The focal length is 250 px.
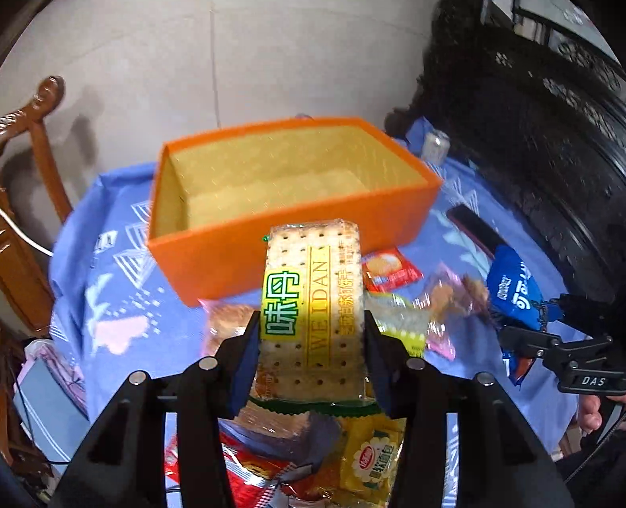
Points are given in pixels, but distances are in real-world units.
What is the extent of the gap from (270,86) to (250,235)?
380mm

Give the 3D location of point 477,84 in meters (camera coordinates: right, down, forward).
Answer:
(0.397, -0.411, 0.383)

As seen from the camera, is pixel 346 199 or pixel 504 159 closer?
pixel 346 199

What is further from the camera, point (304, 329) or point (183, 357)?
point (183, 357)

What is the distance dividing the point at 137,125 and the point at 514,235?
800 millimetres

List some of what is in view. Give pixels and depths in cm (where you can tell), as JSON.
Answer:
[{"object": "wooden chair", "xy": [18, 275]}, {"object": "open orange box", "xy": [219, 258], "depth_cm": 21.3}, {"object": "blue bag", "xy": [514, 293], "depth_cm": 13.4}]

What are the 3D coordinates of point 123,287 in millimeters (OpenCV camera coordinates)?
(-261, 46, 261)

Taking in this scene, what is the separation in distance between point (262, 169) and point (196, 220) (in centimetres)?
14.1

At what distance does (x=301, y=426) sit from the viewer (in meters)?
0.169

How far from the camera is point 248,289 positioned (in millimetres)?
273

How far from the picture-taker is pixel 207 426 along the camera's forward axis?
4.7 centimetres

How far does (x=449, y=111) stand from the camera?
1.630ft

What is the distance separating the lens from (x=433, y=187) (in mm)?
264

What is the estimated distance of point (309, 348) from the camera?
0.327 ft

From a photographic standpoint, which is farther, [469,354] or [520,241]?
[520,241]

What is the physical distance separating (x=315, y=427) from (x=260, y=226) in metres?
0.195

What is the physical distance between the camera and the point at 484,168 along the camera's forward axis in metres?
0.444

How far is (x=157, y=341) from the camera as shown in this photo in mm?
225
